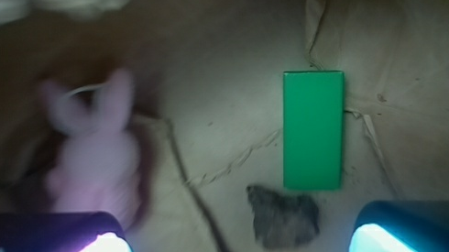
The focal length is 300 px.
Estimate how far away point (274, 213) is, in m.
0.15
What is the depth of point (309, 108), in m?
0.15
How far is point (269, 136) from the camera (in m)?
0.17
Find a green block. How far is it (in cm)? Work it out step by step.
Location: (313, 130)
Edge pixels: (312, 191), (314, 71)
Size in the image = √((314 − 312)² + (191 − 71)²) = 120 px
Real size ≈ 6.1 cm
Depth = focal length × real size / size in the image = 300 × 6.1 / 120 = 15.2 cm
